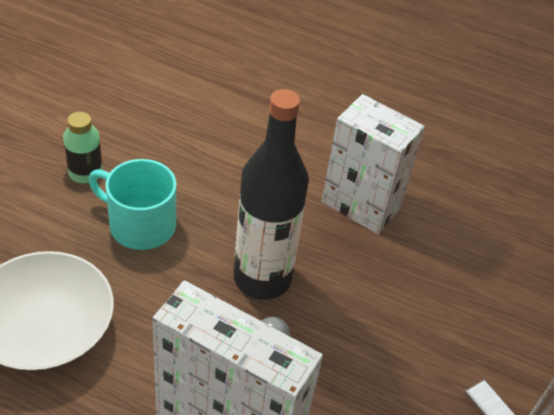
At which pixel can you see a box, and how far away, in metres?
[370, 162], 1.060 metres

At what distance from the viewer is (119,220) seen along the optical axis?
1048 millimetres

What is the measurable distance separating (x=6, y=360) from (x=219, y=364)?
30.2 centimetres

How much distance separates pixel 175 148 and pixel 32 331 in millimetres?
357

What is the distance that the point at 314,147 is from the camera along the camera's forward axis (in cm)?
123.9

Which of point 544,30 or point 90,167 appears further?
point 544,30

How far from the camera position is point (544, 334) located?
1.050m

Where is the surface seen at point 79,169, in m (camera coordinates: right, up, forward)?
(-0.270, 0.051, 1.131)

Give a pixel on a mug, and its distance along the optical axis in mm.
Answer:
[139, 193], 1124 mm

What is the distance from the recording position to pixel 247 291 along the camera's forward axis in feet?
3.423

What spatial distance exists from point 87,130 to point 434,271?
497 millimetres

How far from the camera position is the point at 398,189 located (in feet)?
3.623

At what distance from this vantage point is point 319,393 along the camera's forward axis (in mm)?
965

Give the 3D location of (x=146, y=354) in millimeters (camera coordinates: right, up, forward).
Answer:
(-154, -173, 979)

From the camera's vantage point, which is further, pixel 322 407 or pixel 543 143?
pixel 543 143

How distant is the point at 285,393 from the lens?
0.739 m

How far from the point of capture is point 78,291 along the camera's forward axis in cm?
101.7

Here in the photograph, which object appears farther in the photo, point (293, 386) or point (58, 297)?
point (58, 297)

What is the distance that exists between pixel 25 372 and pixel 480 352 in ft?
1.787
